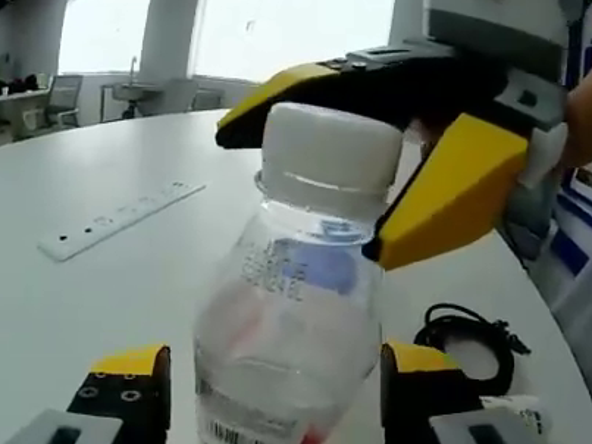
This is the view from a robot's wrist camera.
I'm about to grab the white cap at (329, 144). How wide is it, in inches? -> 0.8
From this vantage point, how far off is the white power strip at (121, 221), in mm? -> 351
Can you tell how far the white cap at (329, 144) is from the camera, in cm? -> 5.9
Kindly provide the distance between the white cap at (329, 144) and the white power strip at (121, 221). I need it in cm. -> 35.6
